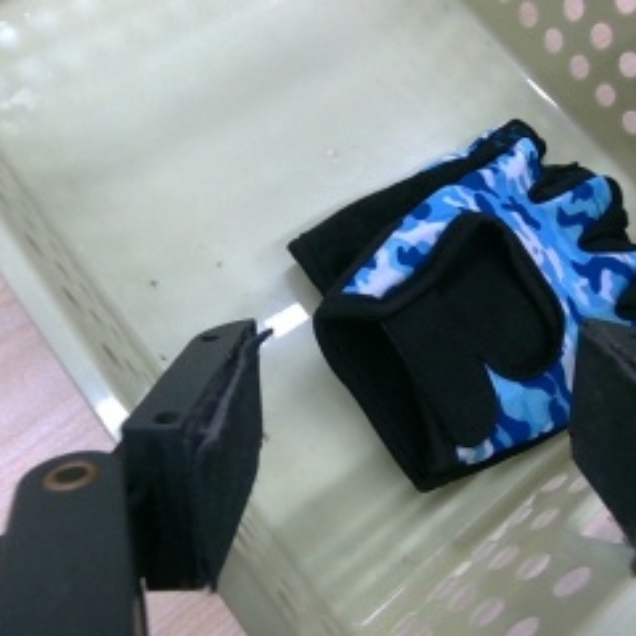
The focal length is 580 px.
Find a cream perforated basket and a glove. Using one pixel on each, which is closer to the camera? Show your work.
Cream perforated basket: pixel (149, 133), depth ≈ 21.0 cm
Glove: pixel (454, 311), depth ≈ 17.3 cm
Depths: 17.3 < 21.0
Closer to the camera: glove
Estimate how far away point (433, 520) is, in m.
0.18
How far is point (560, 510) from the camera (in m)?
0.16
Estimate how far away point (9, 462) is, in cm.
16.9
